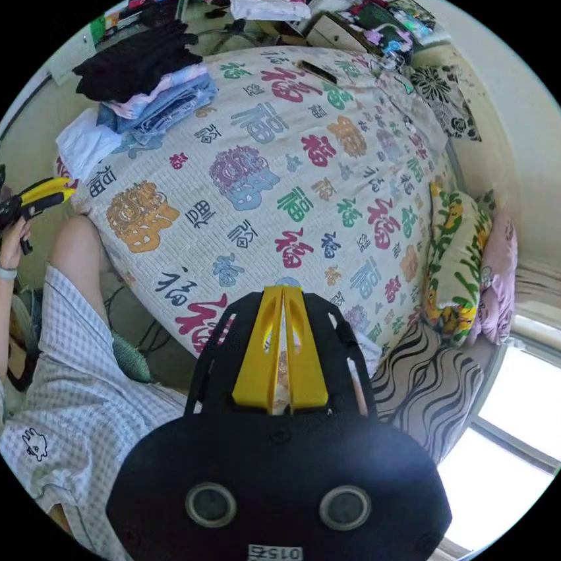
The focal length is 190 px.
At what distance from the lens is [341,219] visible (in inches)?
21.71

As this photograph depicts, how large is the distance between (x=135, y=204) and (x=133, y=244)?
97 millimetres

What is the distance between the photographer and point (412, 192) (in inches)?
27.20

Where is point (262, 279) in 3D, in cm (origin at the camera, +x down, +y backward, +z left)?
(-0.4, -48.5, 4.7)

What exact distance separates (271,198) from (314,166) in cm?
18.1

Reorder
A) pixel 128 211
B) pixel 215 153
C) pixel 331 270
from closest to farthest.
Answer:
1. pixel 128 211
2. pixel 215 153
3. pixel 331 270

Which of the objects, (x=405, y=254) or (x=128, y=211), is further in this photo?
(x=405, y=254)

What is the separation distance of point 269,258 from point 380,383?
0.779 meters

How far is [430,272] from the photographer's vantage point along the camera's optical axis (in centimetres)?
79.0

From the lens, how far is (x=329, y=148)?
507 millimetres

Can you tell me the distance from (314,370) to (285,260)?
444 mm

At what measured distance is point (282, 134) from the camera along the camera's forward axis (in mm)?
447

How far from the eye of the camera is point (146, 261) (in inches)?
14.40

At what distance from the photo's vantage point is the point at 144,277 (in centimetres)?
37.2

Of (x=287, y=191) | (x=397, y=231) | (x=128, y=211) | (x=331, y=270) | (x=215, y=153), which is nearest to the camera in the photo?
(x=128, y=211)

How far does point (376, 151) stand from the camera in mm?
583

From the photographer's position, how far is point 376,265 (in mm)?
645

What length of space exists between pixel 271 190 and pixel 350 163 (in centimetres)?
31.8

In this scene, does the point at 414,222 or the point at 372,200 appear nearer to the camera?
the point at 372,200

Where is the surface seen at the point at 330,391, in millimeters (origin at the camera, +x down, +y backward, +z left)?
(40, -58, -18)

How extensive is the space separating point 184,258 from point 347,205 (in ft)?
1.649

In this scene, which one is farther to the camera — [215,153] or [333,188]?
[333,188]

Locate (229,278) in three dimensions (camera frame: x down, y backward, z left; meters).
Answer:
(-0.006, -0.452, 0.129)
